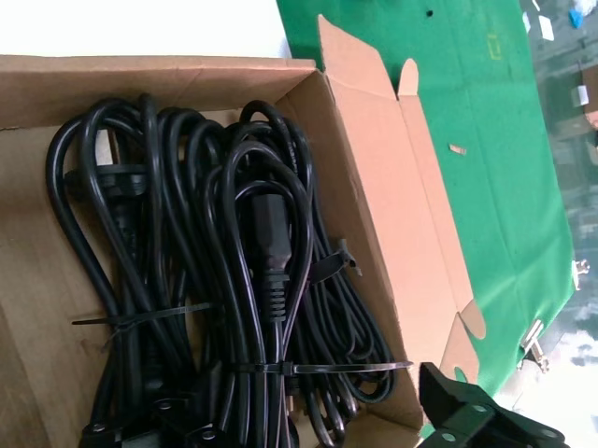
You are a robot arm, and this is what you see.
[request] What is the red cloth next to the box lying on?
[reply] The cloth is green, not red.
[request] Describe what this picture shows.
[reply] Bundles of black cables held with ties lie in a brown cardboard box, with a green cloth beside it and parts of a black gripper at the bottom edge.
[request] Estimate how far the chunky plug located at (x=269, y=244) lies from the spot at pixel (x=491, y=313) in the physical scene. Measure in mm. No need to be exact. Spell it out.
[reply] Three hundred ninety-four millimetres
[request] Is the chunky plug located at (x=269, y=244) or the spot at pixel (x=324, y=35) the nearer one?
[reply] The chunky plug located at (x=269, y=244)
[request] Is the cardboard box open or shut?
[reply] It's open.
